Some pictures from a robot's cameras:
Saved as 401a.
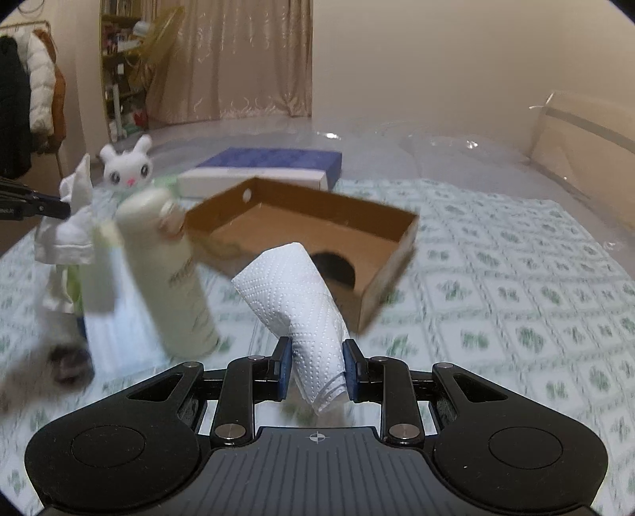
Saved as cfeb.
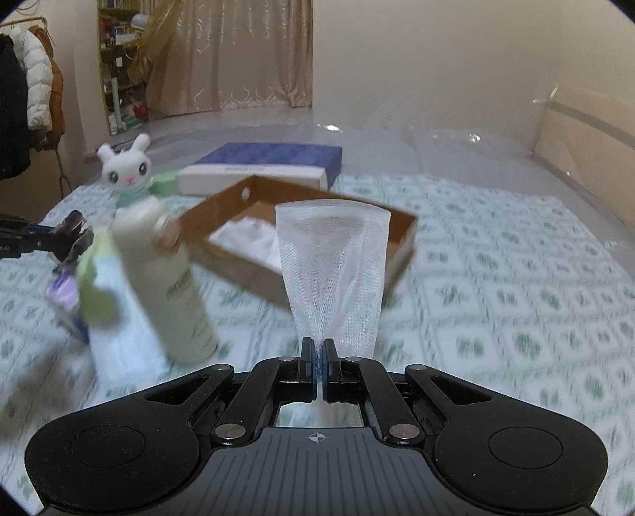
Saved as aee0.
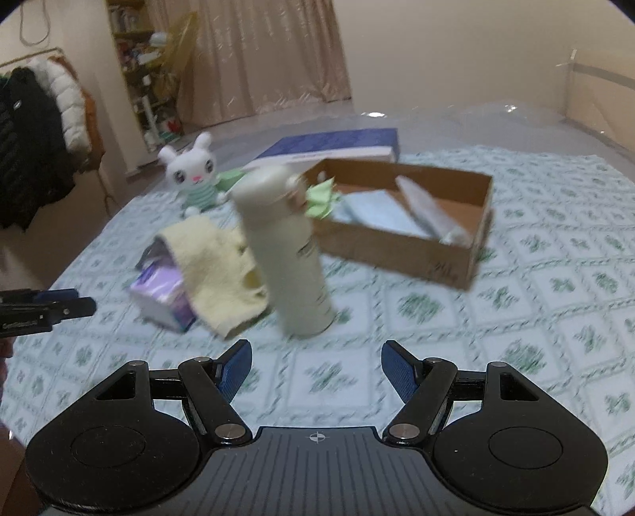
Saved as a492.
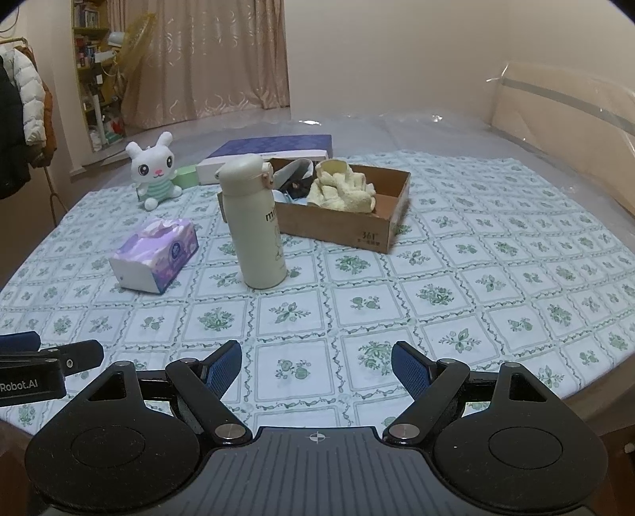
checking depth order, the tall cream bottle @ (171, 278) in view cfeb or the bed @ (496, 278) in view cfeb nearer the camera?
tall cream bottle

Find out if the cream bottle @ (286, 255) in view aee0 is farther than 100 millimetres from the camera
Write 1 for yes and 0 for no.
1

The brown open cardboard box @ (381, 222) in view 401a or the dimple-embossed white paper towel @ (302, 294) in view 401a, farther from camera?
brown open cardboard box

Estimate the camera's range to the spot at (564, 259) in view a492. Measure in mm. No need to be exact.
437

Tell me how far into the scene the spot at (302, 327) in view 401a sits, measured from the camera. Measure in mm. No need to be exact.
139

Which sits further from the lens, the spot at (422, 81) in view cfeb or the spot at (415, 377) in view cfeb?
spot at (422, 81) in view cfeb

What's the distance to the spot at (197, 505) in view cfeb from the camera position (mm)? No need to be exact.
35

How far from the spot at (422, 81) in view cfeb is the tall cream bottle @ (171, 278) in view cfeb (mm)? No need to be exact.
1382

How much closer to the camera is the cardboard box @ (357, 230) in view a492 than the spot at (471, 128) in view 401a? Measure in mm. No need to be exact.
749

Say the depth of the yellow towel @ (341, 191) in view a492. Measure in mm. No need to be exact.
508

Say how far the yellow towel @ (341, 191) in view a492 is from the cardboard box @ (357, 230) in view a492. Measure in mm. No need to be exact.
92

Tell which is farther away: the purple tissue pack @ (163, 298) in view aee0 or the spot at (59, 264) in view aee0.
spot at (59, 264) in view aee0

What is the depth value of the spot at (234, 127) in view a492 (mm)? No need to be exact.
1445

